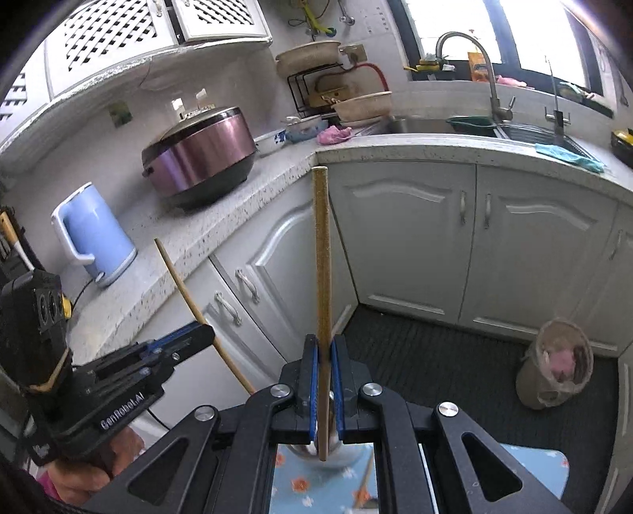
(1) How far does the point at (316, 487) lie from the point of view of this shot in mm? A rough figure will do. Just the number.
Solution: 280
(2) Tell me how far into the scene the point at (484, 407) sits, measured from the camera. Use mm. A rough figure will do. Just the number.
Solution: 647
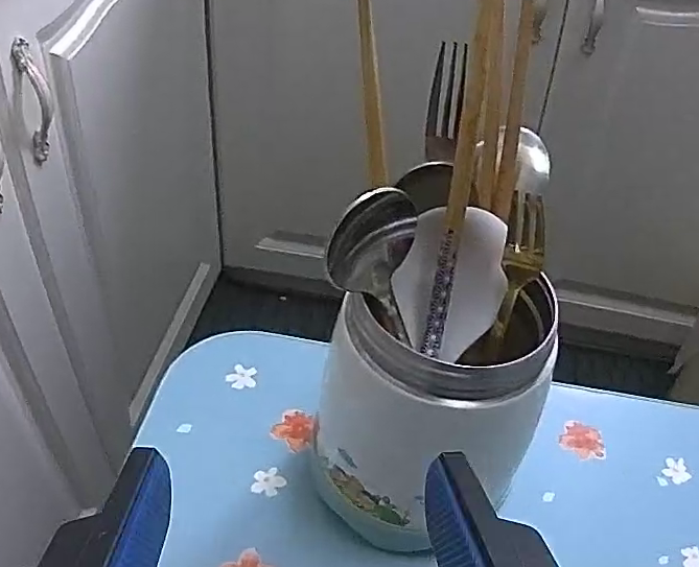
(3) How far does the point at (536, 70) lie from the point of view of this shot in mm? A rough figure will do. Just the number.
Solution: 778
(4) Tell me how far into the scene the point at (613, 509) sits, measured from the camera. Use mm. A rough figure will do. Just the number.
Solution: 322
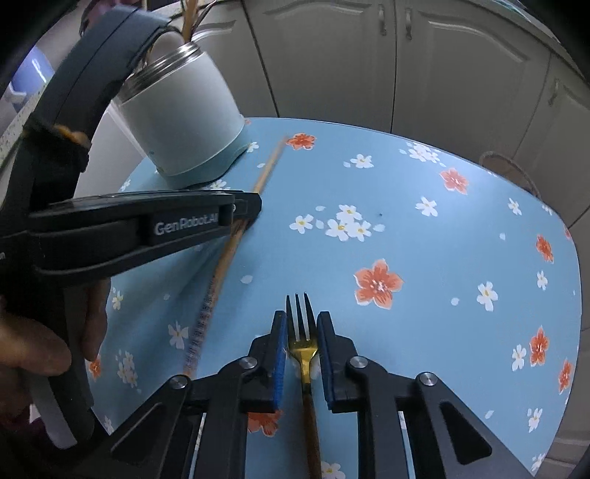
(5) How far does the point at (150, 352) lie from the point of view of this shot in mm? A rough figure will do. Just the number.
Solution: 140
(6) Tell me how far into the scene the point at (416, 304) sits, measured from the camera. Use mm. A rough figure will do. Just the number.
Solution: 124
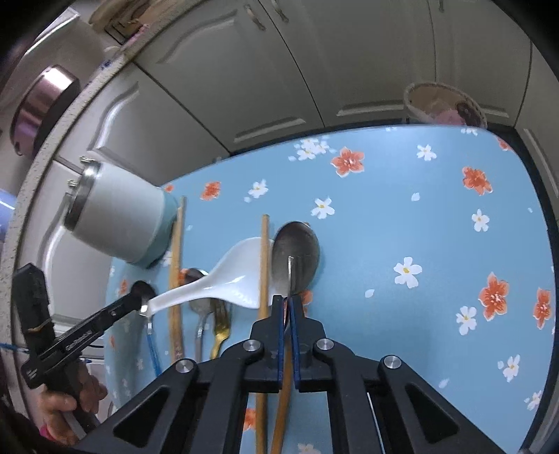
(7) How far does the point at (351, 104) lie from the point of view of this shot in mm? A rough figure will do. Just the number.
Solution: 624
(8) Tell me how far into the scene the point at (312, 100) sits, measured from the camera. Use mm. A rough figure will do. Just the number.
Solution: 632
